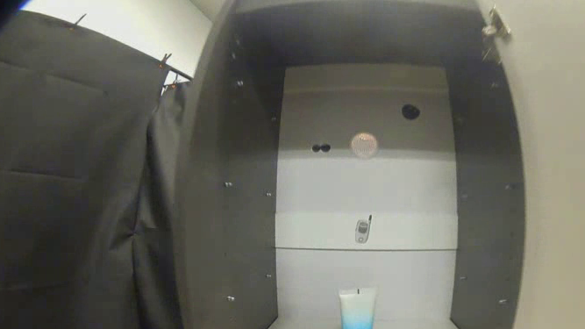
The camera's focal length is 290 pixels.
Say the depth of the cabinet at (227, 191). A rough figure will do.

36 centimeters

Tell me the distance from the viewpoint to the point at (421, 229). A rough figure will do.

45 centimeters

